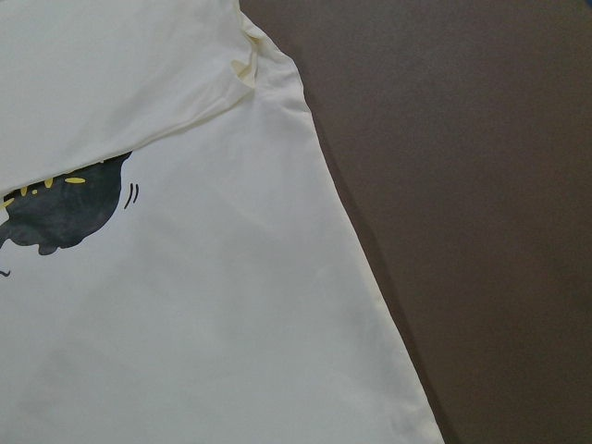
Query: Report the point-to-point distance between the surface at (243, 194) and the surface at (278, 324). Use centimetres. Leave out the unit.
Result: 9.6
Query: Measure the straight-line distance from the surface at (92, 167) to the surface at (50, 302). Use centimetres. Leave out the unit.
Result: 11.7
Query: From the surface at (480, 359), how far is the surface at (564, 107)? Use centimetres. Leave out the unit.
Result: 15.7
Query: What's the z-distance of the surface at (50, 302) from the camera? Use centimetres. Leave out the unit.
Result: 34.8
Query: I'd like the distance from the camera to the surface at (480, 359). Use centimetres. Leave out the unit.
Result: 23.9
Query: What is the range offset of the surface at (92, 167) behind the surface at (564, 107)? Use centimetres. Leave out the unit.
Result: 11.5
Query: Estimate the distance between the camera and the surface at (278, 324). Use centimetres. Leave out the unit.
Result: 28.0
